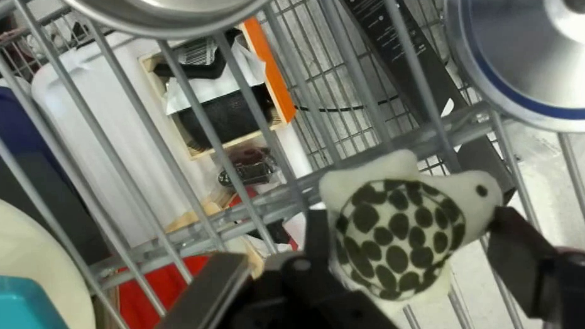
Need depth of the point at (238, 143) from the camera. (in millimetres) 581
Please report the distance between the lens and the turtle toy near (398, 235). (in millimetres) 150
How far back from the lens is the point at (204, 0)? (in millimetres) 163
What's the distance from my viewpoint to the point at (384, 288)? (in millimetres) 150
